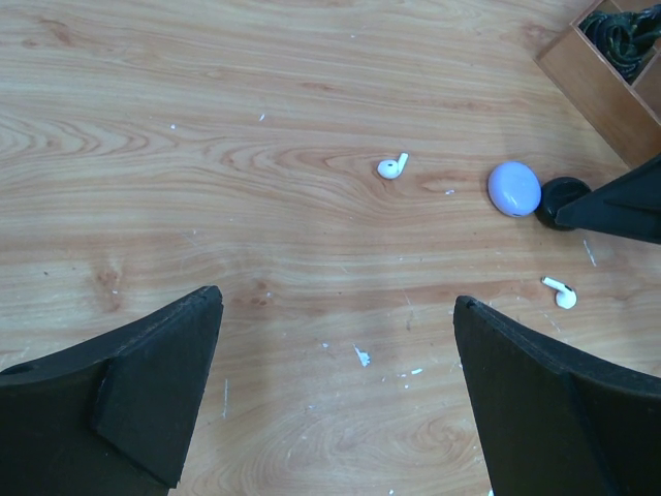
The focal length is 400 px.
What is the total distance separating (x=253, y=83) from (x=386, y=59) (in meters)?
0.13

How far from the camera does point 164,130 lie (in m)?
0.28

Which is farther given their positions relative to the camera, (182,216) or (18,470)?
(182,216)

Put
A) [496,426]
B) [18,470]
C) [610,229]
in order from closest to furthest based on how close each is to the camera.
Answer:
[18,470] < [496,426] < [610,229]

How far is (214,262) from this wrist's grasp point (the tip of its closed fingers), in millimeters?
139

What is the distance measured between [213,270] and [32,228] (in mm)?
105

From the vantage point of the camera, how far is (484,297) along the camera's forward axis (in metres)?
0.33

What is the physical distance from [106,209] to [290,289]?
0.13 meters

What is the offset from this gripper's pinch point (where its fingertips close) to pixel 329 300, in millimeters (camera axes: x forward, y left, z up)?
(132, 4, -15)

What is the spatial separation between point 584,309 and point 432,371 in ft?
0.55

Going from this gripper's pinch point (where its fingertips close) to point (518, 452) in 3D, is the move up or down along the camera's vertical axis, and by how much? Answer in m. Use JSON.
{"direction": "down", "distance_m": 0.029}

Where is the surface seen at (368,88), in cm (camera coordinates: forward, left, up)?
(34.6, -2.7, 14.0)

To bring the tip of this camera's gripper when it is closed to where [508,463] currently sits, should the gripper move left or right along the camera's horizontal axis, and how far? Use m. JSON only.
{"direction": "right", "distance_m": 0.044}

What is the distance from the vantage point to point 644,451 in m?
0.06

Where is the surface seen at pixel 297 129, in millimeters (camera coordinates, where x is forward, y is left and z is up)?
(312, 30, 94)

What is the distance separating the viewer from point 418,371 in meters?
0.29

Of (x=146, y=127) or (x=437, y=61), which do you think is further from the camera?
(x=437, y=61)

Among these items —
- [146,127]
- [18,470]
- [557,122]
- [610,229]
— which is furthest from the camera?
[557,122]

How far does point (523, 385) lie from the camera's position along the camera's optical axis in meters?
0.09

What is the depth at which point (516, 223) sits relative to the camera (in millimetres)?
359

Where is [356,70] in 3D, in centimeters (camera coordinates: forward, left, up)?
(34.8, -1.7, 15.6)

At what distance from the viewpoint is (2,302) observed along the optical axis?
0.719 feet

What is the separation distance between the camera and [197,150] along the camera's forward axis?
0.921 feet

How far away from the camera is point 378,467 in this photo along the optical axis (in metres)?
0.26

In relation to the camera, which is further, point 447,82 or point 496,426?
point 447,82

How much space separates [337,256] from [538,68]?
327 millimetres

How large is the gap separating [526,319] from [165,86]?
332mm
